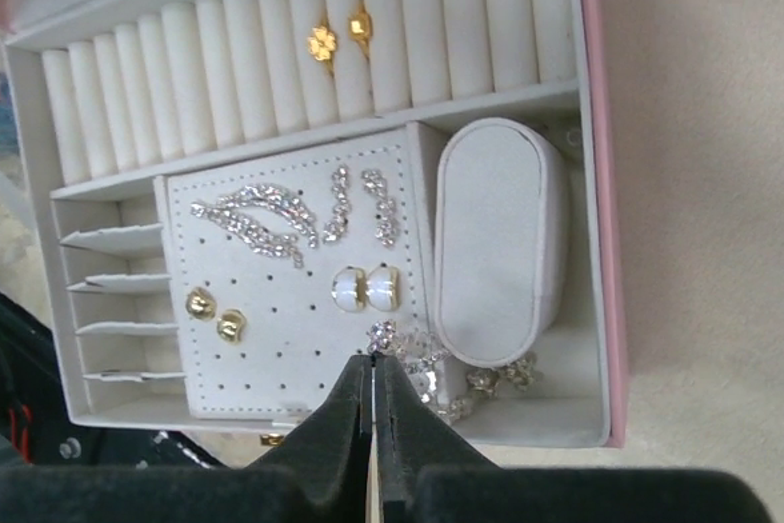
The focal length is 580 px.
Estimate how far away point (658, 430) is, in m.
0.236
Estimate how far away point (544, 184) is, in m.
0.158
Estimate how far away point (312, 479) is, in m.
0.073
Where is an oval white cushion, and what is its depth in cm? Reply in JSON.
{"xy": [498, 238], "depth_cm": 16.6}
